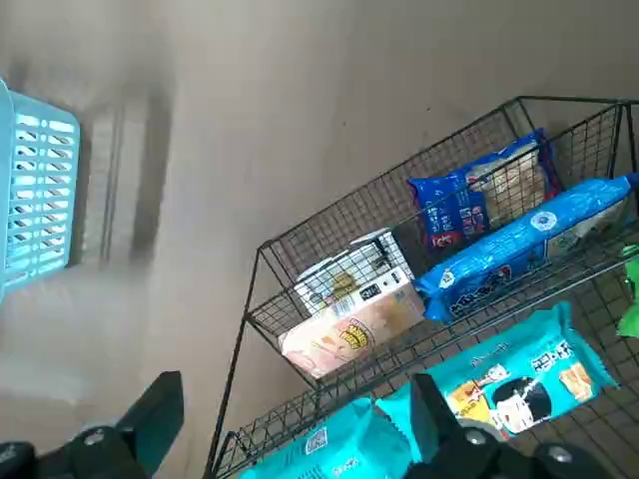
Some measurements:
1. need to line the fingers up with the teal chip bag at column 531, row 373, which way, left or right?
right
2. how far is the teal chip bag at column 531, row 373 in front of gripper along the direction its pointing
In cm, please. No need to be exact.
6 cm
